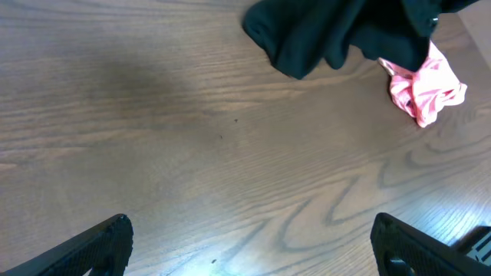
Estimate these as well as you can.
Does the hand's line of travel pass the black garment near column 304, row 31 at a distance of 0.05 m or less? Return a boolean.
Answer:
False
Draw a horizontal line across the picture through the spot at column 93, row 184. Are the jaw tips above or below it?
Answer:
Below
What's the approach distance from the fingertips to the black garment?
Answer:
0.419 m
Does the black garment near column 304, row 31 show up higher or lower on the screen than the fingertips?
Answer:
Higher
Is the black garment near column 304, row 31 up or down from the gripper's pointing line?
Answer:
Up
